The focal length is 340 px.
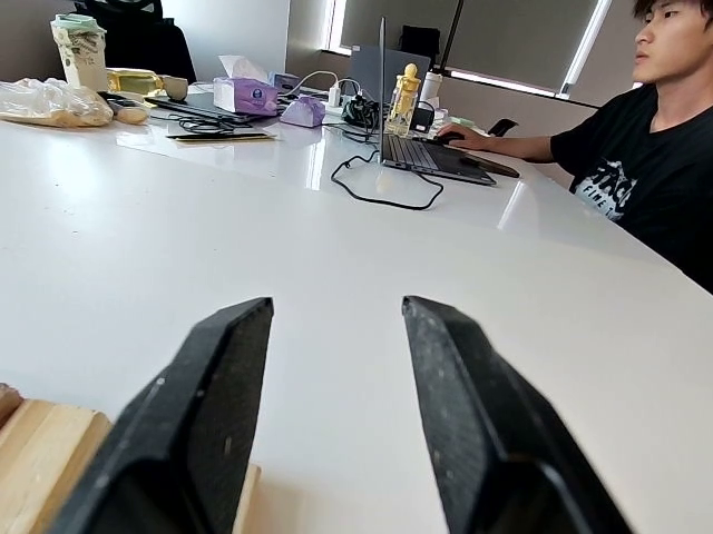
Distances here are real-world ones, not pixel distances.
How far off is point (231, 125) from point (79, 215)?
0.460m

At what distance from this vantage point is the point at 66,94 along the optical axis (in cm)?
49.6

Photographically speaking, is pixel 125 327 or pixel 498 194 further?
pixel 498 194

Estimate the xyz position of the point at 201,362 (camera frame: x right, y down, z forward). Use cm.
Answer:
(-2.8, 1.4, 6.4)

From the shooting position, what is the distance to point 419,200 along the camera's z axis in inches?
19.23

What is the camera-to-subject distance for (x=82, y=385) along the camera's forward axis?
0.159 metres

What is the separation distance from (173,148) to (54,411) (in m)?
0.449

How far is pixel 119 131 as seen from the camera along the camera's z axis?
0.504 metres

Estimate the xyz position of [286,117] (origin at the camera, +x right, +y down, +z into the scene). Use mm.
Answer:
(-151, -399, 798)

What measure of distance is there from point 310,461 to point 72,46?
0.785 meters

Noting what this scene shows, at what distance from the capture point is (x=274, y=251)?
11.43 inches

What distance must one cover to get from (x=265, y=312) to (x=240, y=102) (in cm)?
78.5

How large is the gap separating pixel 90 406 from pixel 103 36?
75.6 cm

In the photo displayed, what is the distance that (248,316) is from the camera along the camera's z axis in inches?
3.24

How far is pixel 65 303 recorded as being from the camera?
19.6 cm

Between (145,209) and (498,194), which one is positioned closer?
(145,209)

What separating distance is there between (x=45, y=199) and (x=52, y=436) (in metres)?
0.269

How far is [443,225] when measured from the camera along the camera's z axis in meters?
0.421

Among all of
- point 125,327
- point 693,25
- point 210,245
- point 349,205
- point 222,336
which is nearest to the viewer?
point 222,336

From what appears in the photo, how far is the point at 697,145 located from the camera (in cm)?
60.6

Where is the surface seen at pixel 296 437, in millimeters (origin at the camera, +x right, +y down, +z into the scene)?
(-25, 69, 155)

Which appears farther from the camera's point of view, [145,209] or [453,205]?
[453,205]

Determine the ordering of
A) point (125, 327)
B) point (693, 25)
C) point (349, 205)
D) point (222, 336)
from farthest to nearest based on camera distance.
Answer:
point (693, 25), point (349, 205), point (125, 327), point (222, 336)
